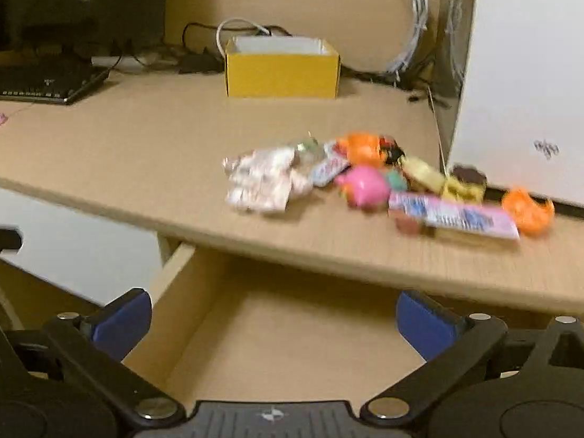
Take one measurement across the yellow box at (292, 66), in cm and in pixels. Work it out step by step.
Real size ≈ 19.2 cm
Endpoints: (225, 66), (340, 67)
Size in pixels = √((340 - 225)² + (67 - 66)²) = 115 px
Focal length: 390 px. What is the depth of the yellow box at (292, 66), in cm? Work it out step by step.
Depth = focal length × real size / size in pixels = 390 × 19.2 / 115 = 65.1 cm
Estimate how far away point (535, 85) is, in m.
0.299
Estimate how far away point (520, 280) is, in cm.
27.9
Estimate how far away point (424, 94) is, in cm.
69.3
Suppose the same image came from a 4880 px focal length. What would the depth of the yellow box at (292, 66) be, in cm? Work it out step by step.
Depth = focal length × real size / size in pixels = 4880 × 19.2 / 115 = 814.7 cm
